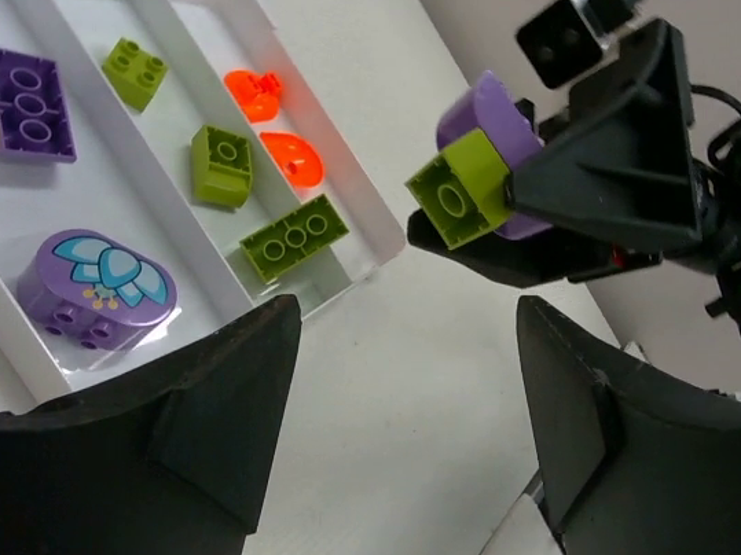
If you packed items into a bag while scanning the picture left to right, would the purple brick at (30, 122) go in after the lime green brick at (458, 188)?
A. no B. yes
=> A.
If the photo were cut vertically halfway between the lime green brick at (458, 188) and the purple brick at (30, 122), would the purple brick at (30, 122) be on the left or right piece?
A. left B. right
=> A.
